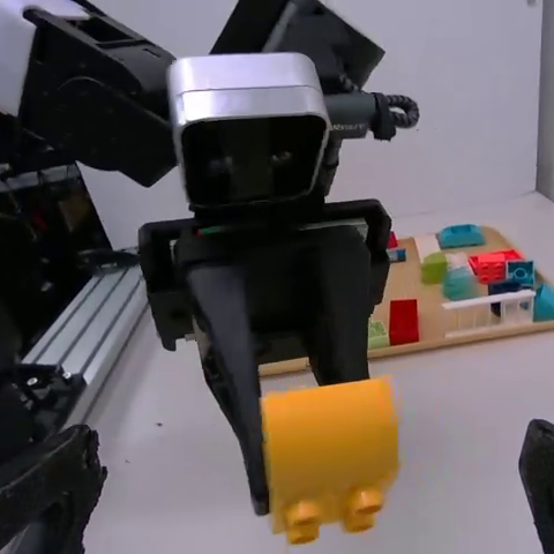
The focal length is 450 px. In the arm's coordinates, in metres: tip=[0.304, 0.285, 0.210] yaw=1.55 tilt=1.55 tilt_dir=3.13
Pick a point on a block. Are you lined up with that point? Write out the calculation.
Block: pixel (331, 444)
Spot straight below the gripper: (323, 500)
Gap right in the image ~ 0.004 m
Gap up in the image ~ 0.007 m
Image right, in the arm's axes = (cos(yaw), sin(yaw)) = (cos(1.55), sin(1.55)) = (0.021, 1.000)
Image up, in the arm's axes = (-sin(yaw), cos(yaw)) = (-1.000, 0.021)
Move = gap right * image right + gap up * image up = 0.004 * (0.021, 1.000) + 0.007 * (-1.000, 0.021) = (-0.007, 0.004) m
Target = tip + move = (0.304, 0.285) + (-0.007, 0.004) = (0.297, 0.289) m
Length of the move = sqrt((-0.007)**2 + 0.004**2) = 0.008 m
Lined up (within 0.02 m)? 0.008 < 0.02, so yes
